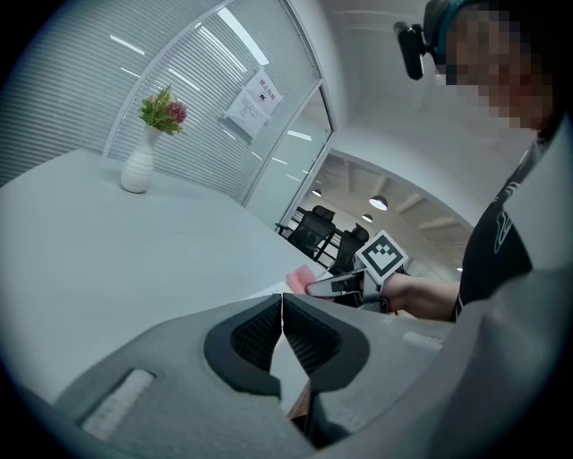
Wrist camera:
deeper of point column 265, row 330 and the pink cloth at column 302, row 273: the pink cloth at column 302, row 273
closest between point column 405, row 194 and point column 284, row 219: point column 284, row 219
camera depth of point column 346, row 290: 0.22 m
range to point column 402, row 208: 3.51 m
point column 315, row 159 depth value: 2.11 m
